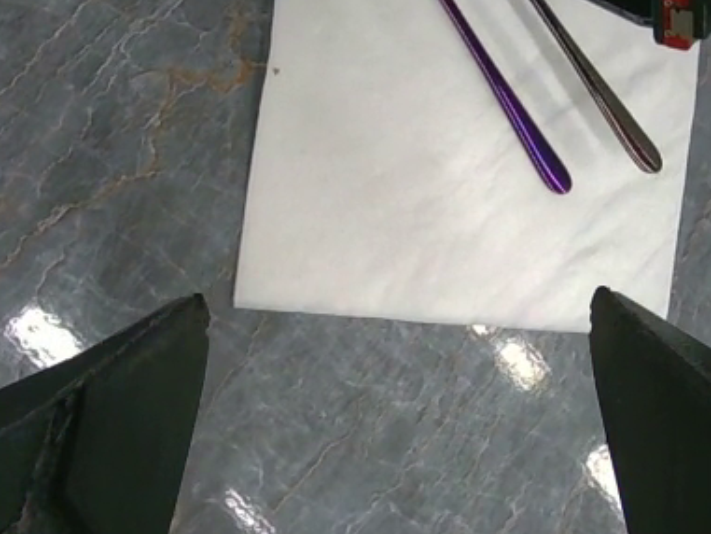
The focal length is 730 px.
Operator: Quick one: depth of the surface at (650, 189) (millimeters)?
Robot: 330 mm
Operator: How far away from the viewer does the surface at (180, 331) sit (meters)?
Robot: 0.132 m
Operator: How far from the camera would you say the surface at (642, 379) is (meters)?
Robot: 0.117 m
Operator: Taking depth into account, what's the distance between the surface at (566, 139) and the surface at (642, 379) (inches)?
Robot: 8.5 in
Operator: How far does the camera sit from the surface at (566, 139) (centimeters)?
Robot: 31.4 cm
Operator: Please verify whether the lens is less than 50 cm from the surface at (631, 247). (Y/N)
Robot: Y
